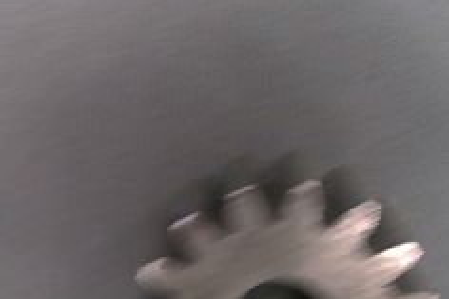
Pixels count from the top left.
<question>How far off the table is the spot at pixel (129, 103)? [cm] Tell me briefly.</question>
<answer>It's 0.0 cm up.</answer>
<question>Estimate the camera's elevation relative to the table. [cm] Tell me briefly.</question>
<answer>It's 12.1 cm up.</answer>
